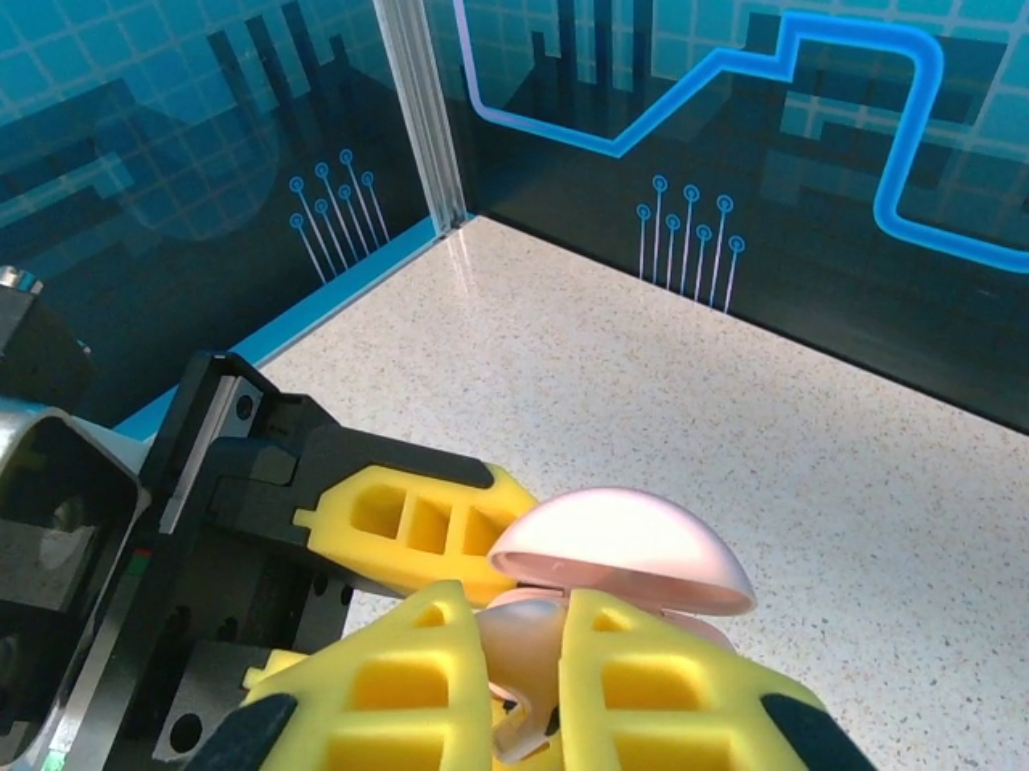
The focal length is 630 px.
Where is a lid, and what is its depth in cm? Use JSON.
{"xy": [631, 545], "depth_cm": 10.6}
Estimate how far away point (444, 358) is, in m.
0.688
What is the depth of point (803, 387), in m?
0.598
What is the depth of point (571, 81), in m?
0.640
